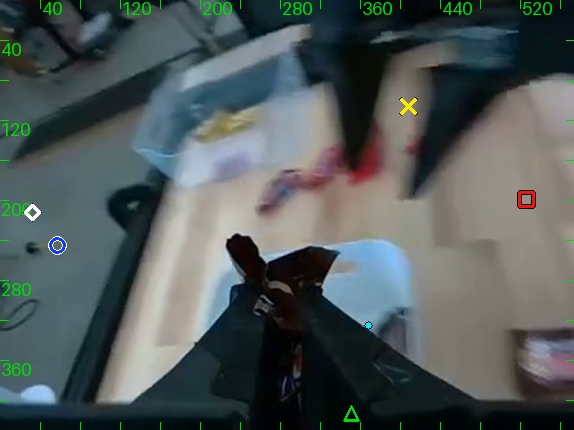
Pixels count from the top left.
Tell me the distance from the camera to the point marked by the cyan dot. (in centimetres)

around 35.0cm

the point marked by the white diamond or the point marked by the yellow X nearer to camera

the point marked by the yellow X

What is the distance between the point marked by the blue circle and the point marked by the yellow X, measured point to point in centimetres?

around 226.2cm

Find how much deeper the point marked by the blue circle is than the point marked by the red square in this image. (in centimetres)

around 193.8cm

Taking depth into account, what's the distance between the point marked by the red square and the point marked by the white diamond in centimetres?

around 288.8cm

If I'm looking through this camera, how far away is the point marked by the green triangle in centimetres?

around 6.1cm

